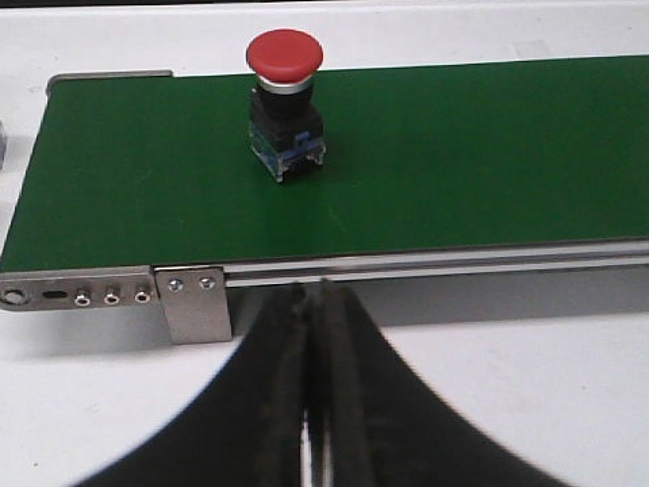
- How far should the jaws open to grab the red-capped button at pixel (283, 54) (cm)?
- roughly 3.7cm
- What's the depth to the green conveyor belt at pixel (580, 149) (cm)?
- roughly 38.2cm
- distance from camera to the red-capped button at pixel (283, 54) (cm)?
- roughly 32.0cm
